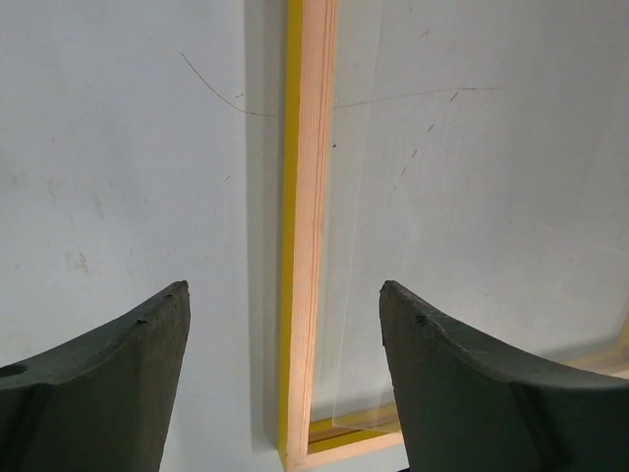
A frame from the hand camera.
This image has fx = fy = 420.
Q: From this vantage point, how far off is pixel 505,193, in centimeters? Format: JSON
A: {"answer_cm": 27.1}
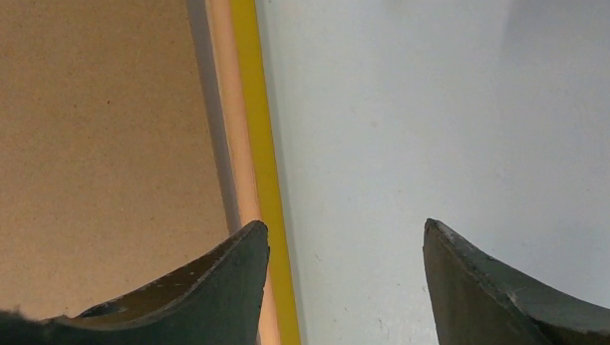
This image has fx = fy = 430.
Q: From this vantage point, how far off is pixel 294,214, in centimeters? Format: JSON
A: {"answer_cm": 24.4}
